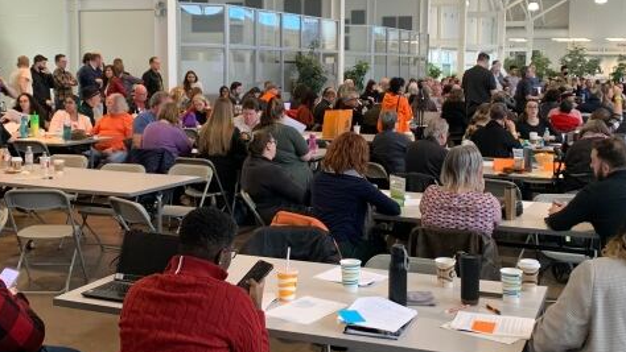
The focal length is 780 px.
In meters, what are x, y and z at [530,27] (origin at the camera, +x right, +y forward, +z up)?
(9.12, 31.90, 6.26)

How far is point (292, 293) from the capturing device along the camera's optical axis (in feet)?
9.83

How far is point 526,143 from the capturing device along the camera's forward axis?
7.58 meters

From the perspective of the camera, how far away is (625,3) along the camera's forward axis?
33.2 metres

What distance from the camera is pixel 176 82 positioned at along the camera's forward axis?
1312 centimetres

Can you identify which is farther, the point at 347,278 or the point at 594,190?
the point at 594,190

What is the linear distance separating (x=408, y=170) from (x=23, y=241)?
9.60 feet

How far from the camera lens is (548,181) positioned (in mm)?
6029

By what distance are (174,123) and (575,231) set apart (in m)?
4.13

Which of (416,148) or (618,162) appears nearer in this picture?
(618,162)

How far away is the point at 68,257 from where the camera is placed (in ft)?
20.9

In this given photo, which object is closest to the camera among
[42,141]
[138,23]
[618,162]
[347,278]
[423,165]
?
[347,278]

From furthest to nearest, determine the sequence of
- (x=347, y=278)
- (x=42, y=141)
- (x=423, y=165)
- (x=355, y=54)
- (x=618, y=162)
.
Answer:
(x=355, y=54) > (x=42, y=141) > (x=423, y=165) > (x=618, y=162) > (x=347, y=278)

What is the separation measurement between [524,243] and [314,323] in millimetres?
3051

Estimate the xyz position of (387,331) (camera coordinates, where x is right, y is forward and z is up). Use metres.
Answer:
(0.25, 2.57, -0.51)

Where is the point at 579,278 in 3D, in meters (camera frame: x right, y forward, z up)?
(0.78, 2.25, -0.30)

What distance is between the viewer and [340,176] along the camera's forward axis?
4432mm

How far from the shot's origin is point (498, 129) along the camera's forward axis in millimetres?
7052

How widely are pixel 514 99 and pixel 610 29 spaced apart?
22.7m

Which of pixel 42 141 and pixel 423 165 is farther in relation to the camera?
pixel 42 141

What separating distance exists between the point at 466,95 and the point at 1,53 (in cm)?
918

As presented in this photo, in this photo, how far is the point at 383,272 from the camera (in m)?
3.42

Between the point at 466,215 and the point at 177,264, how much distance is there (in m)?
1.99
